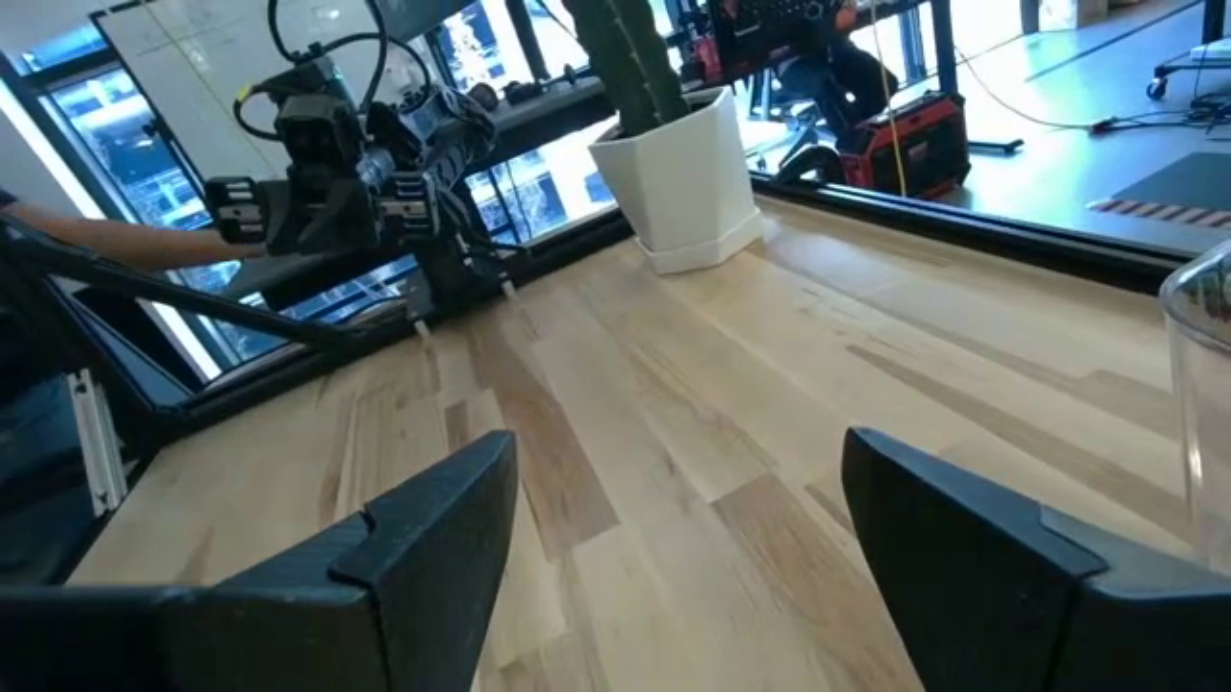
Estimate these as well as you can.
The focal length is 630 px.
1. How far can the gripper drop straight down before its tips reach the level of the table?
Approx. 159 millimetres
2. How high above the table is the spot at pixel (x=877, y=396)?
Approx. 0 millimetres
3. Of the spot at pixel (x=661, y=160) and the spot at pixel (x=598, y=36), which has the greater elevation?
The spot at pixel (x=598, y=36)
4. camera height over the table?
Approx. 226 millimetres
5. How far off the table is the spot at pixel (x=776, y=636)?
Approx. 0 millimetres
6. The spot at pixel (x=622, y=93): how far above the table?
Approx. 168 millimetres
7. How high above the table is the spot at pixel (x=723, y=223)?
Approx. 35 millimetres
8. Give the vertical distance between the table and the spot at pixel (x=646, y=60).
Approx. 188 millimetres
